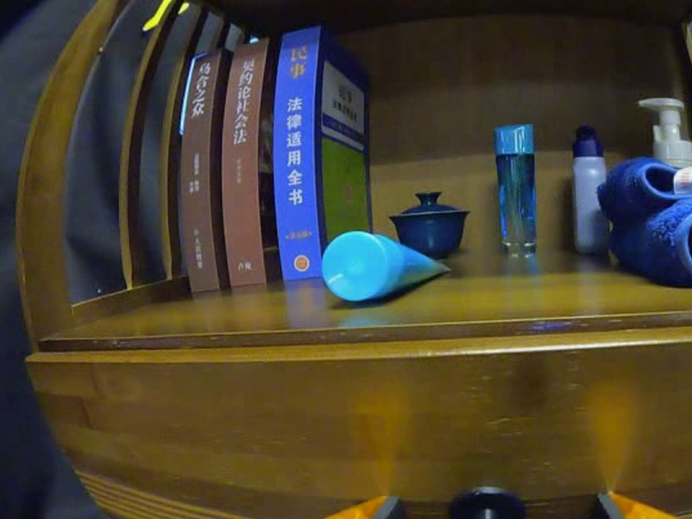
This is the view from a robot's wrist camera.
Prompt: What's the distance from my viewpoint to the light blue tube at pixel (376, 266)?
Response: From where the picture was taken, the light blue tube at pixel (376, 266) is about 18 cm away.

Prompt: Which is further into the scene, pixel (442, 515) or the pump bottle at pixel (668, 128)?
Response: Comparing pixel (442, 515) with the pump bottle at pixel (668, 128), the object at greater depth is the pump bottle at pixel (668, 128).

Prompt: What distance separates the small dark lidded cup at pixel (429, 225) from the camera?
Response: The camera sees the small dark lidded cup at pixel (429, 225) at a depth of 37 cm.

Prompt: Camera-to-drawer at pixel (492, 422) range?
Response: The z-distance from the camera to the drawer at pixel (492, 422) is 11 cm.

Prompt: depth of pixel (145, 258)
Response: Seen from the camera, pixel (145, 258) lies at a depth of 33 cm.

